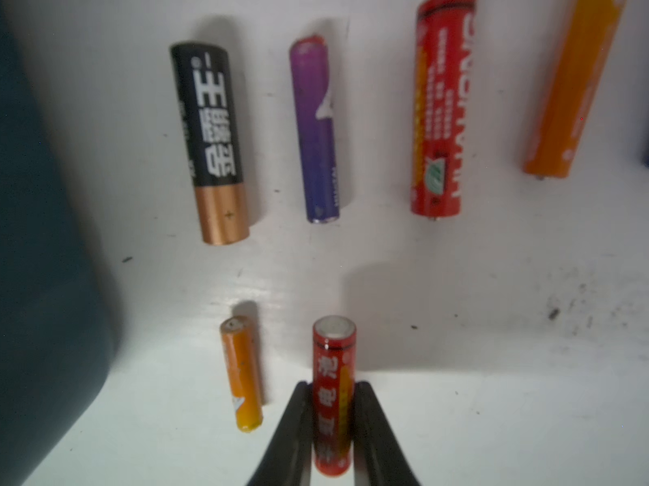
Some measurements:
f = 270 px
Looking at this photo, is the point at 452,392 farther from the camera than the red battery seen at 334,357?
Yes.
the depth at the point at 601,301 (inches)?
4
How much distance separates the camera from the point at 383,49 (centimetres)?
7
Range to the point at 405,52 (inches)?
3
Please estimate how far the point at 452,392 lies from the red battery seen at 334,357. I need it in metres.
0.05
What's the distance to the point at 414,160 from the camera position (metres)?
0.07
